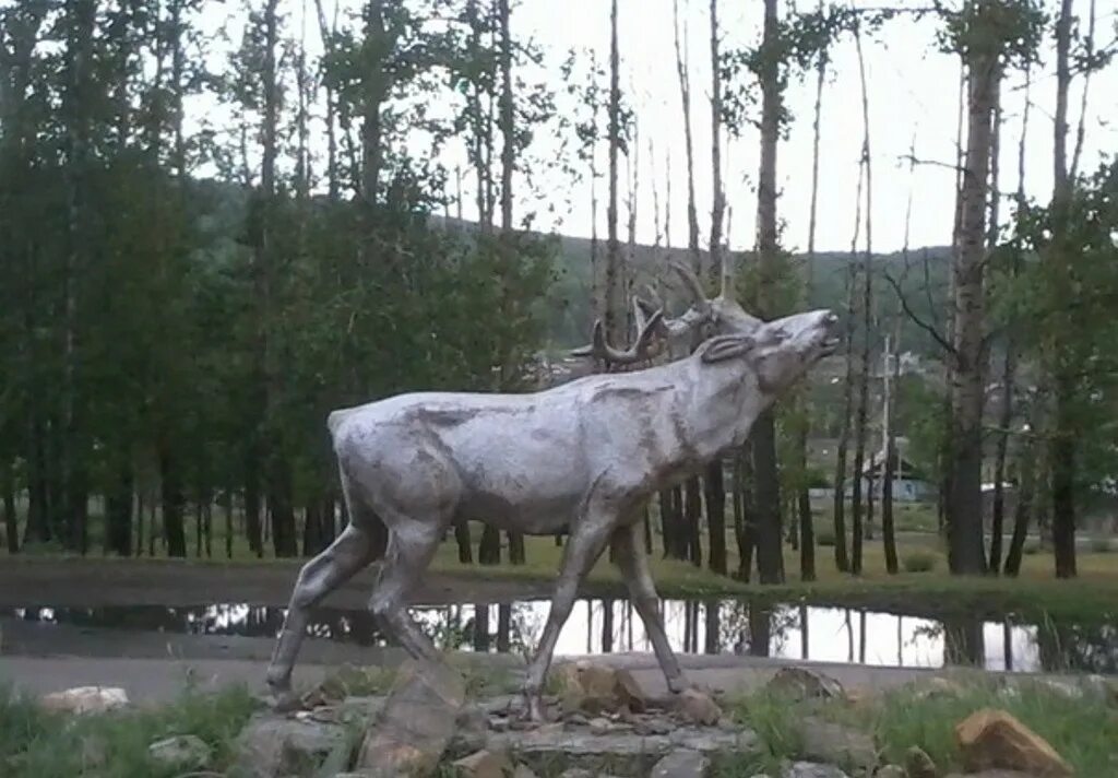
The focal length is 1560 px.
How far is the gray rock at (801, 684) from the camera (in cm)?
775.4
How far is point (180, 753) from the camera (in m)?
6.742
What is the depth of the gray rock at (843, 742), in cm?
659.8
